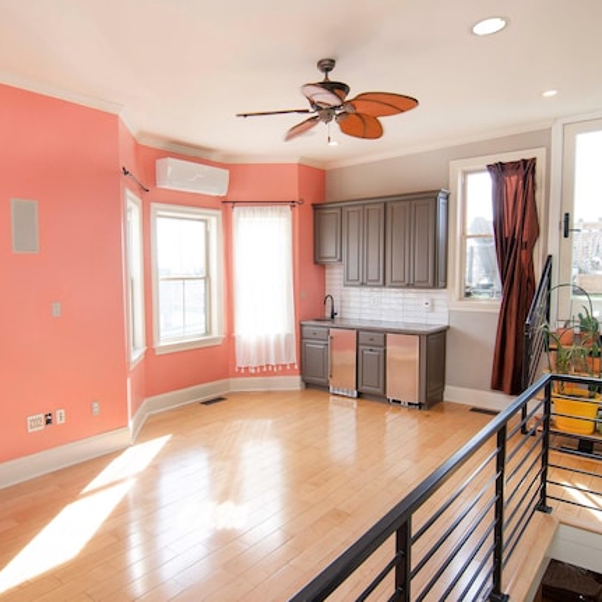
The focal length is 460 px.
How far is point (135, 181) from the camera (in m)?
4.352
